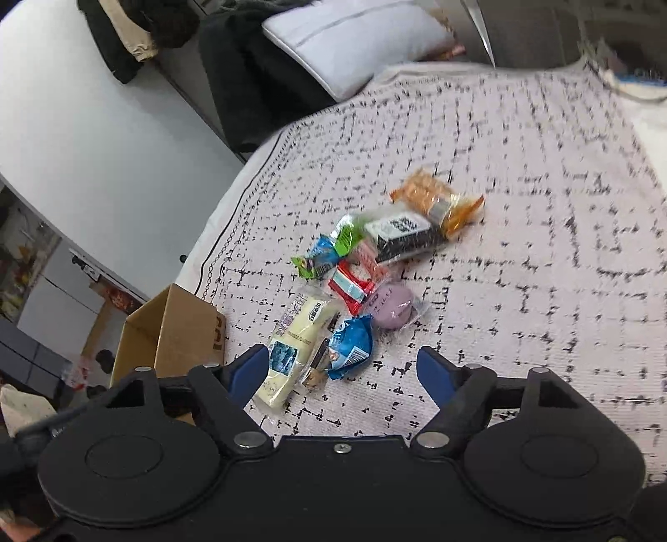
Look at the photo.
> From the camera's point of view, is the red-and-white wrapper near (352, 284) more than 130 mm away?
Yes
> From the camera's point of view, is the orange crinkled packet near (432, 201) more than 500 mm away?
No
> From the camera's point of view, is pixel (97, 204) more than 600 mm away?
Yes
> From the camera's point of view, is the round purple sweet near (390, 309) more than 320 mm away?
No
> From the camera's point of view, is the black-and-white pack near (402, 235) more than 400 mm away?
No
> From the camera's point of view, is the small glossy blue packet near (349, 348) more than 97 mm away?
Yes
